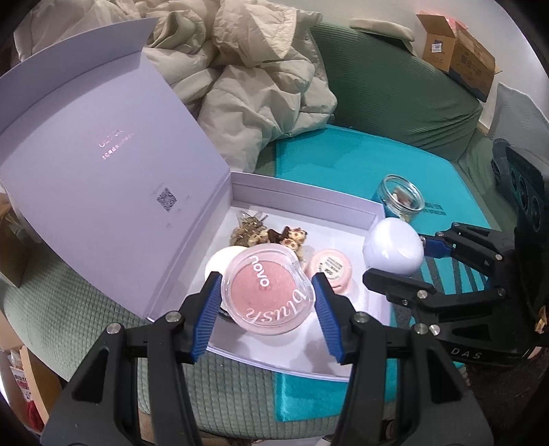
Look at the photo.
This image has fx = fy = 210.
Prompt: Judging by depth only, is the green couch seen at (395, 82) nearer to the viewer than the crumpled beige jacket seen at (254, 79)?
Response: no

Prompt: Of the round pink blush compact seen at (269, 289) and the open white box seen at (309, 201), which sits deeper in the scene?
Response: open white box

Prompt: Measure how much further back the spot at (416, 276) is relative to the box lid seen at (113, 178). (Unit: millimetres)
Response: 112

Prompt: What depth would a depth sensor at the camera report for the spot at (257, 221), in millimetres?
Response: 253

Prompt: Going by depth from the camera, is the small pink jar seen at (331, 269) the nearer one relative to the spot at (343, 46)?
Response: yes

Prompt: Say which is nearer to the lens: the spot at (341, 351) or the spot at (397, 155).
Response: spot at (341, 351)

Prompt: What distance separates the spot at (389, 366) from the camera, in millimetres?
Response: 172

